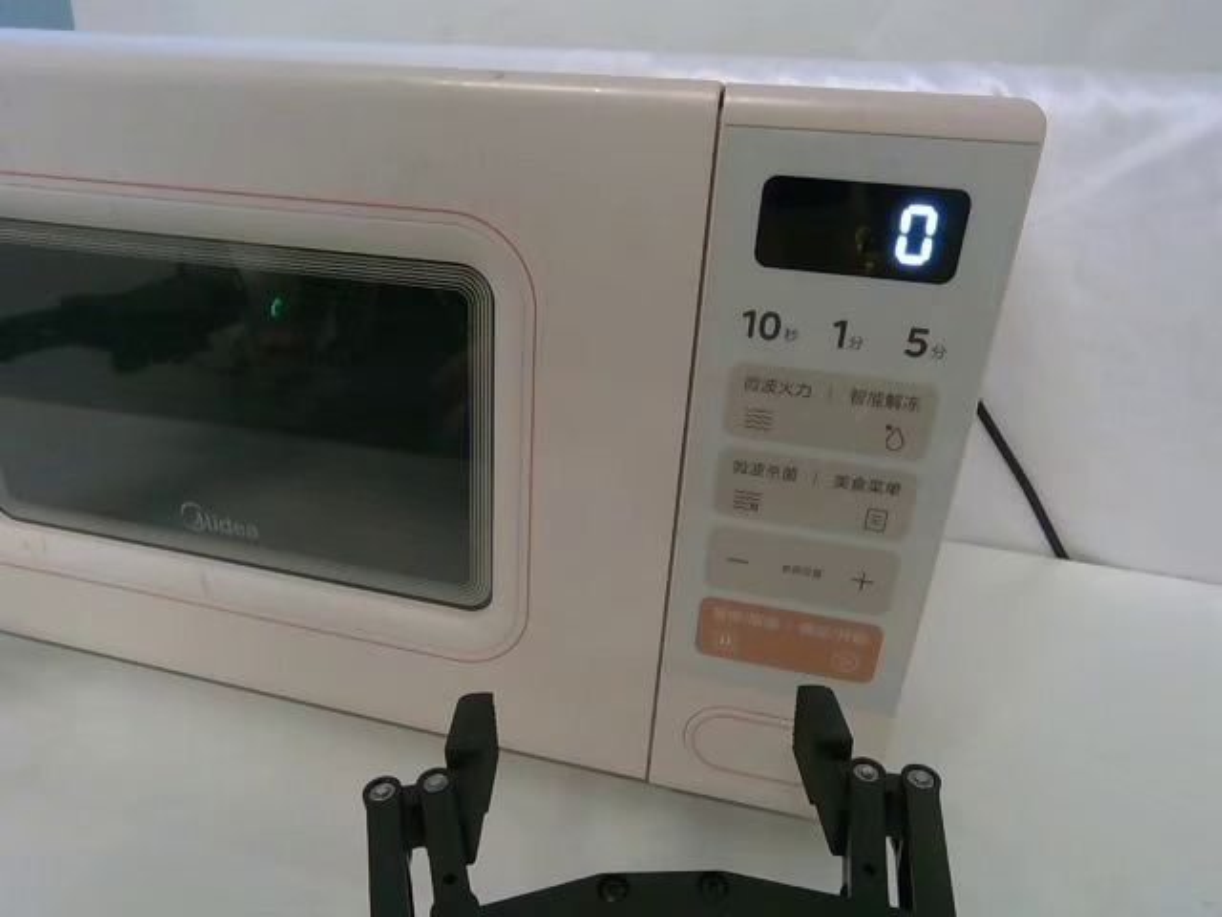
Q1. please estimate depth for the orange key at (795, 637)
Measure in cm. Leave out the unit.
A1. 24.7

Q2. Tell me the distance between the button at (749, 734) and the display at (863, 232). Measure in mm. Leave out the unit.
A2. 172

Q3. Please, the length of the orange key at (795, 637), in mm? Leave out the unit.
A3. 59

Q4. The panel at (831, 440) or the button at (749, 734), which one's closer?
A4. panel

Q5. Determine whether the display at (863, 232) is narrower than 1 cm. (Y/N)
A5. N.

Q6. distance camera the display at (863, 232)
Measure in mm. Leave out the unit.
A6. 199

